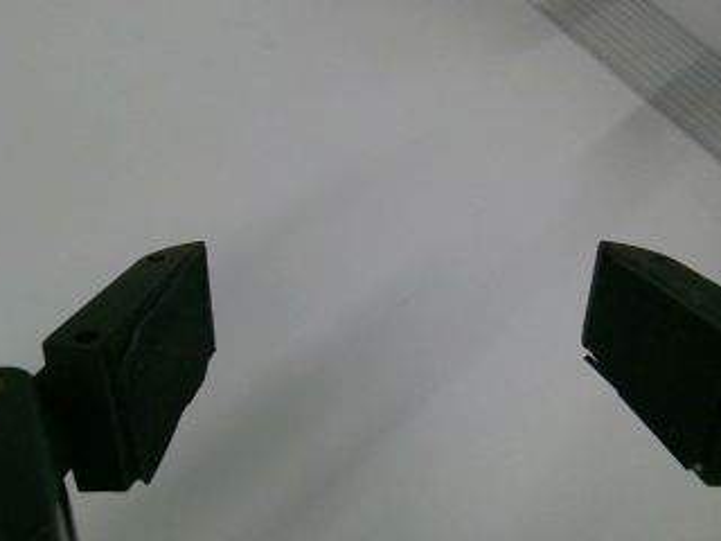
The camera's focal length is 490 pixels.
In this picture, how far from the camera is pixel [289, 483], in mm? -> 175 millimeters
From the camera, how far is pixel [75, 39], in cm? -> 24.4 centimeters
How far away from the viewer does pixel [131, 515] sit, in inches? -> 6.4 inches
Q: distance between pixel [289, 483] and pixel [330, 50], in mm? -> 223 millimeters
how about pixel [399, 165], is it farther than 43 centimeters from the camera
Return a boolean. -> false
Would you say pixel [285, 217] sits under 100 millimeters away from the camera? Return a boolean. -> false
